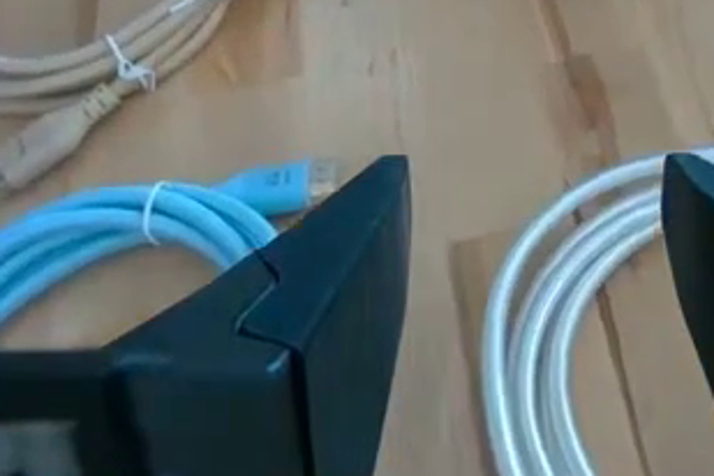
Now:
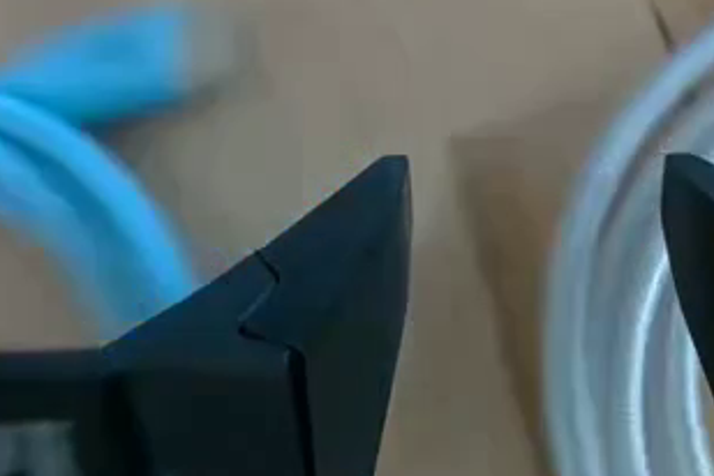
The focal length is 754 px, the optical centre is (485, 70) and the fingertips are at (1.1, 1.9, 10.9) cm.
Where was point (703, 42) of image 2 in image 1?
[586, 184]
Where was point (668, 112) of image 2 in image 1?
[564, 220]
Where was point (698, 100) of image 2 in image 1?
[581, 222]
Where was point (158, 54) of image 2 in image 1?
[305, 181]
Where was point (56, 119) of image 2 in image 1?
[250, 208]
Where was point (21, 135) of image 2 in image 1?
[231, 214]
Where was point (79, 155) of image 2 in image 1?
[260, 225]
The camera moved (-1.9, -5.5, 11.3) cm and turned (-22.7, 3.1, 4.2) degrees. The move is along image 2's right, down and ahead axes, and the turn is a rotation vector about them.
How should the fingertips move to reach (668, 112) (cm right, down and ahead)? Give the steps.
In image 1: (564, 220)
Lens distortion: small
Without the rotation = (564, 220) rotated by (22.7, -3.1, -4.2) degrees = (522, -87)
Shift in y = -87 - 112 = -199 px
Pixels from centre = -87 - 70 = -157 px
Depth = (focal length * move down - pixels from centre * move ahead) / shift = (754 * (-5.5) - (-157) * 11.3) / (-199) = (-4147 - (-1774.1)) / (-199) = -2372.9 / (-199) = 11.9 cm
Right of the camera = (x - centre x) * depth / focal length = (668 - 485) * 11.9 / 754 = 2.9 cm
Down from the camera = (y - centre y) * depth / focal length = (112 - 70) * 11.9 / 754 = 0.7 cm
Offset = (right, down, depth) - fingertips = (2.9, 0.7, 11.9) - (1.1, 1.9, 10.9) = (1.8, -1.2, 1.0) cm
If I closed now, would that point be between the fingertips? maybe
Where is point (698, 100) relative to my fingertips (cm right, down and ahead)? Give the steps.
In image 1: (581, 222)
Lens distortion: small
Without the rotation = (581, 222) rotated by (22.7, -3.1, -4.2) degrees = (539, -86)
Shift in y = -86 - 100 = -186 px
Pixels from centre = -86 - 70 = -156 px
Depth = (focal length * move down - pixels from centre * move ahead) / shift = (754 * (-5.5) - (-156) * 11.3) / (-186) = (-4147 - (-1762.8)) / (-186) = -2384.2 / (-186) = 12.8 cm
Right of the camera = (x - centre x) * depth / focal length = (698 - 485) * 12.8 / 754 = 3.6 cm
Down from the camera = (y - centre y) * depth / focal length = (100 - 70) * 12.8 / 754 = 0.5 cm
Offset = (right, down, depth) - fingertips = (3.6, 0.5, 12.8) - (1.1, 1.9, 10.9) = (2.5, -1.4, 1.9) cm
If I closed now, would that point be between the fingertips? no
